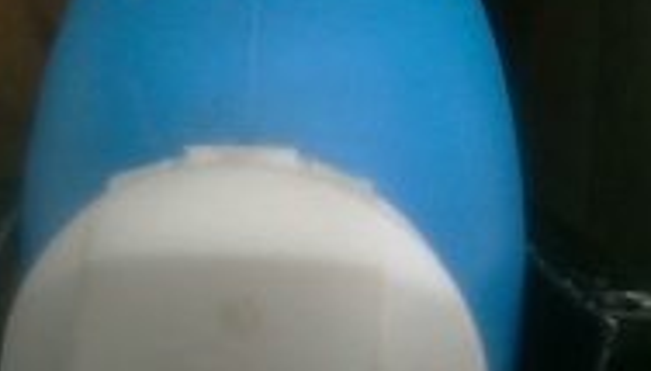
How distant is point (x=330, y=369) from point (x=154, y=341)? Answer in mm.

15 millimetres

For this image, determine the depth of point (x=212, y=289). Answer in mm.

61 millimetres

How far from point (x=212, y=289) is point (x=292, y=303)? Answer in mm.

7 millimetres

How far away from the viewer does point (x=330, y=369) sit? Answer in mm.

63 millimetres

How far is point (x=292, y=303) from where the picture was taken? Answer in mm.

62 millimetres

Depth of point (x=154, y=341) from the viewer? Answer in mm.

61 millimetres

